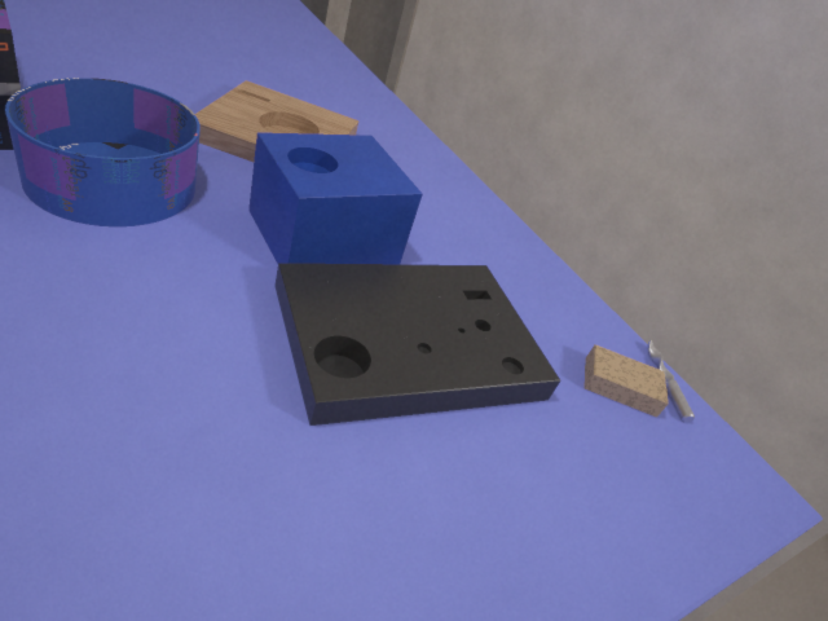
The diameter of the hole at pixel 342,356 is 3cm.
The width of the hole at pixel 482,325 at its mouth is 1cm.
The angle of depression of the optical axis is 39 degrees.
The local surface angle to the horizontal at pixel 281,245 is 90 degrees.
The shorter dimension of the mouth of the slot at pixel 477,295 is 1cm.
